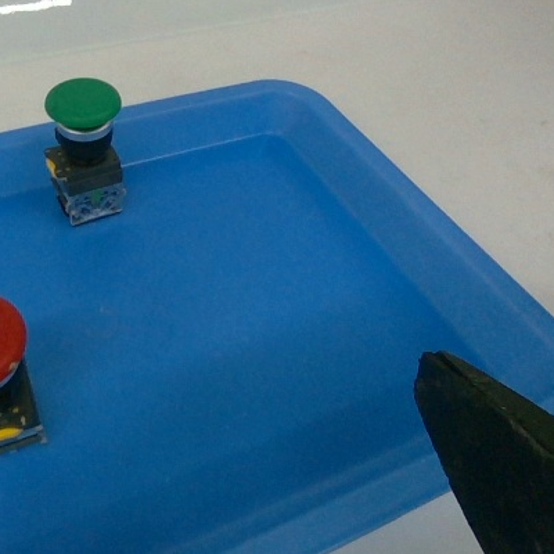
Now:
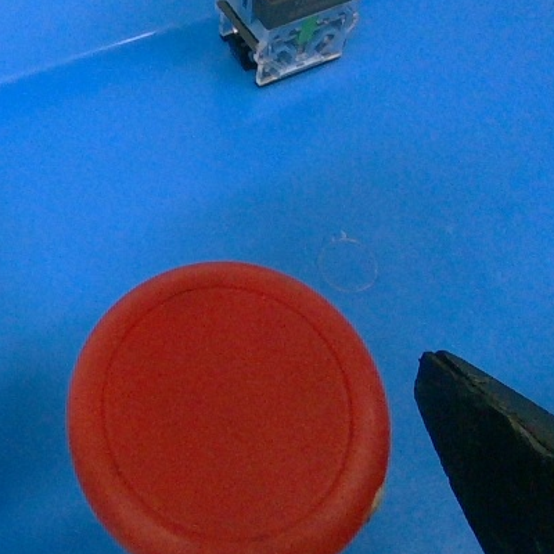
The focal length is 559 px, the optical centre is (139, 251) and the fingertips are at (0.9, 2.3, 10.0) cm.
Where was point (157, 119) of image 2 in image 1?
[11, 242]
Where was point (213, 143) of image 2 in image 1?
[42, 257]
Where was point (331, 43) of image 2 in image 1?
[115, 203]
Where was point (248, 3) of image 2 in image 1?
[61, 182]
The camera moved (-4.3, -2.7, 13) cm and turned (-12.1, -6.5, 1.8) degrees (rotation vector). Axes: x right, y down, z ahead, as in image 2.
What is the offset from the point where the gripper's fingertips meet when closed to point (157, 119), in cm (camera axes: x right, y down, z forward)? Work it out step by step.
Match in image 1: (11, 242)
Lens distortion: small
Without the rotation = (11, 242) rotated by (12.1, 6.5, -1.8) degrees = (72, 126)
Parallax in x = 72 - 157 = -85 px
Pixels from centre = 72 - 139 = -67 px
Depth = (focal length * move right - pixels from centre * move ahead) / parallax = (559 * (-4.3) - (-67) * 13) / (-85) = (-2403.7 - (-871)) / (-85) = -1532.7 / (-85) = 18.0 cm
Right of the camera = (x - centre x) * depth / focal length = (157 - 139) * 18.0 / 559 = 0.6 cm
Down from the camera = (y - centre y) * depth / focal length = (119 - 251) * 18.0 / 559 = -4.3 cm
From the fingertips = (right, down, depth) - fingertips = (0.6, -4.3, 18.0) - (0.9, 2.3, 10.0) = (-0.3, -6.6, 8.0) cm
Would the fingertips close on that exact spot? no
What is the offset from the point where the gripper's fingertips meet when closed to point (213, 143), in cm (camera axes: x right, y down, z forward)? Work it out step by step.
Match in image 1: (42, 257)
Lens distortion: small
Without the rotation = (42, 257) rotated by (12.1, 6.5, -1.8) degrees = (104, 140)
Parallax in x = 104 - 213 = -109 px
Pixels from centre = 104 - 139 = -35 px
Depth = (focal length * move right - pixels from centre * move ahead) / parallax = (559 * (-4.3) - (-35) * 13) / (-109) = (-2403.7 - (-455)) / (-109) = -1948.7 / (-109) = 17.9 cm
Right of the camera = (x - centre x) * depth / focal length = (213 - 139) * 17.9 / 559 = 2.4 cm
Down from the camera = (y - centre y) * depth / focal length = (143 - 251) * 17.9 / 559 = -3.5 cm
From the fingertips = (right, down, depth) - fingertips = (2.4, -3.5, 17.9) - (0.9, 2.3, 10.0) = (1.5, -5.8, 7.9) cm
Would the fingertips close on that exact spot? no
